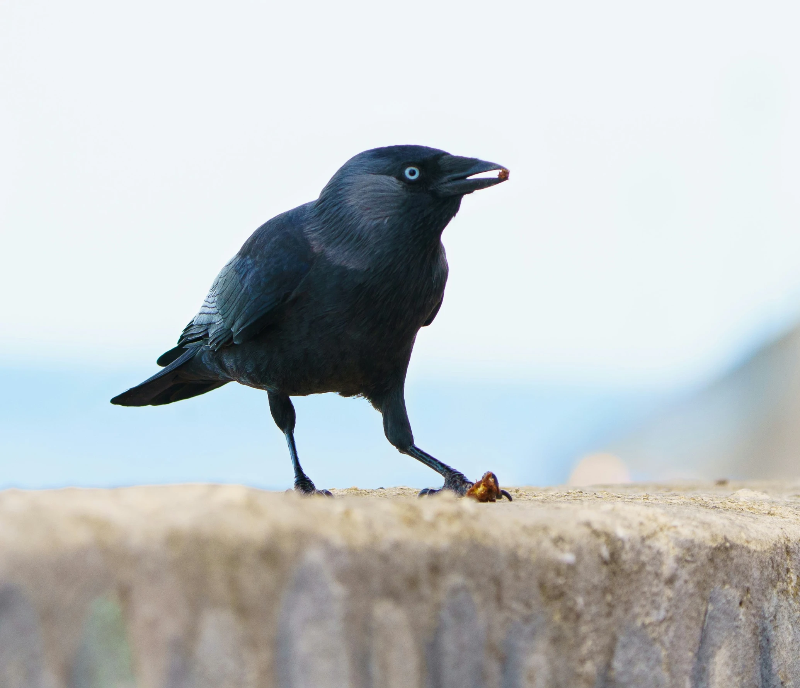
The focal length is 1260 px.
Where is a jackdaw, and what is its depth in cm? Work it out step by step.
Pixel: (332, 296)
Edge pixels: (124, 405), (476, 159)
Size in pixels = sqrt((476 - 124)^2 + (405 - 159)^2) = 429 px
Physical size: about 25.0 cm
Depth = focal length * physical size / size in pixels = 1260 * 25.0 / 429 = 73.4 cm
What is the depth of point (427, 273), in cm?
72.9
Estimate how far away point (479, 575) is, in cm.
49.6
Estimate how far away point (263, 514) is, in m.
0.47
